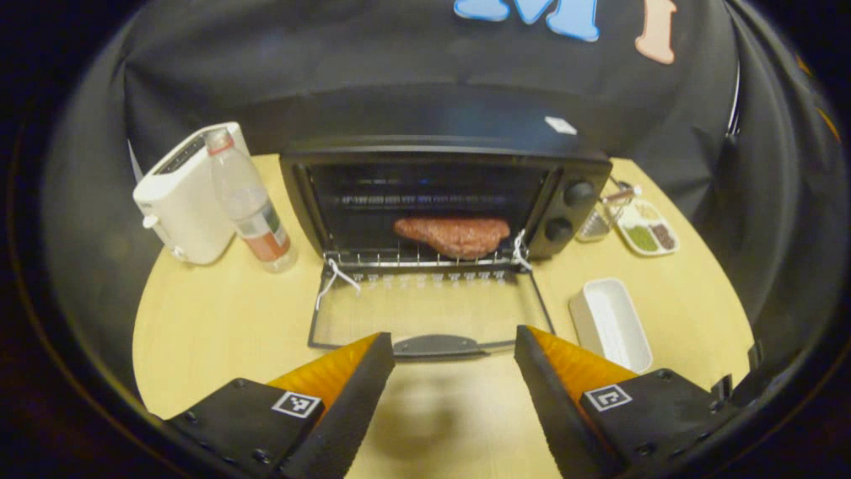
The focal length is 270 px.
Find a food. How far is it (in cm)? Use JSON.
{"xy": [455, 234], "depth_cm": 29.5}
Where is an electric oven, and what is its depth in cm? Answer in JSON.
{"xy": [444, 196], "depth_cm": 27.6}
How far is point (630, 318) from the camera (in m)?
0.271
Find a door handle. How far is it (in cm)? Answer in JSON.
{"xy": [438, 346], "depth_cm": 25.3}
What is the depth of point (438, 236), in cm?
29.3
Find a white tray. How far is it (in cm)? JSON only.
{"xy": [611, 323], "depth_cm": 29.3}
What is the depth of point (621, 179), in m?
0.569
